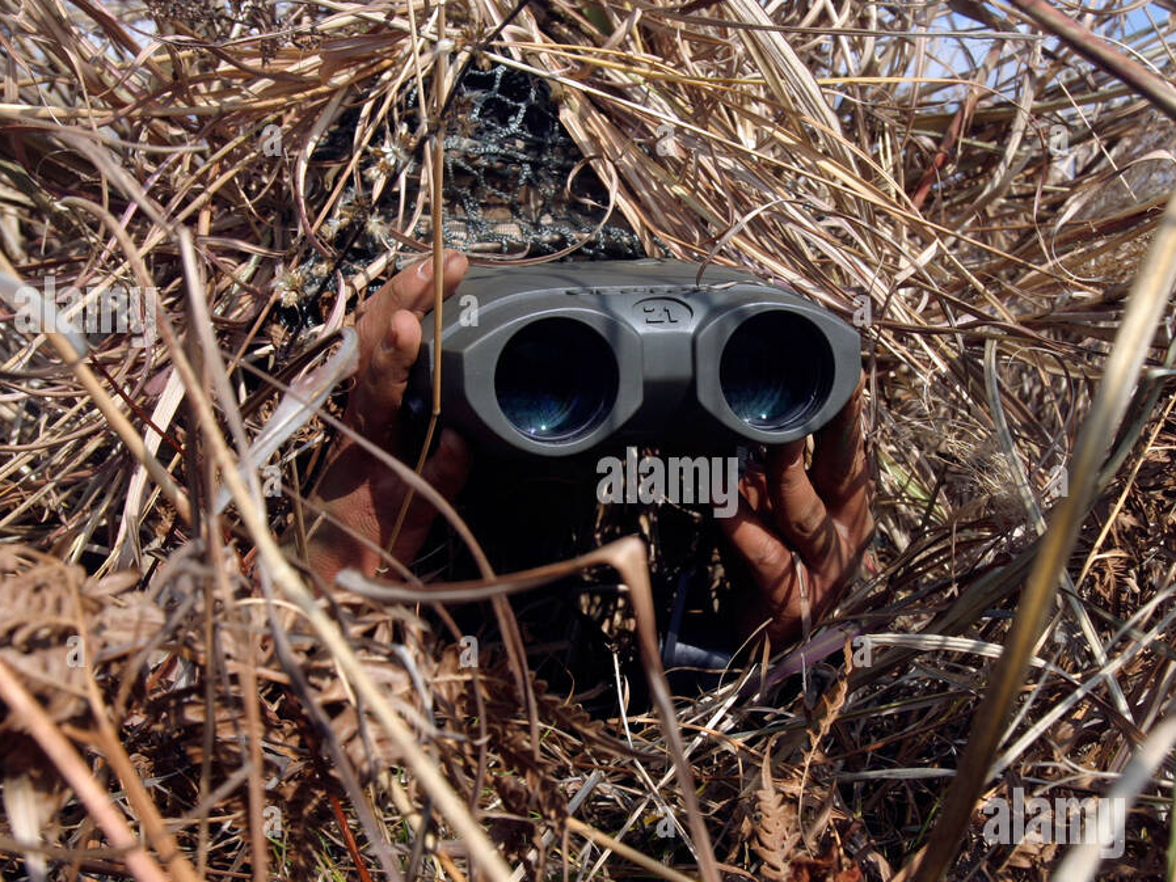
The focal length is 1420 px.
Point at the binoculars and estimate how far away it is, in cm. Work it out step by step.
Pixel: (633, 359)
Edges: (418, 359), (859, 359)
Size in the image = 859 - 418 = 441 px
Physical size ≈ 14.3 cm
Depth = focal length × physical size / size in the image = 1420 × 14.3 / 441 = 46.0 cm
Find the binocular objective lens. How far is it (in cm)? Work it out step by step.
Pixel: (555, 380)
Edges: (502, 410), (610, 347)
Size in the image = √((610 - 502)² + (410 - 347)²) = 125 px
Physical size ≈ 4.1 cm
Depth = focal length × physical size / size in the image = 1420 × 4.1 / 125 = 46.6 cm
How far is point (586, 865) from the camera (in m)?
0.455
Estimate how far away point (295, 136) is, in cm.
56.5
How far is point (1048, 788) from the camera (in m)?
0.457
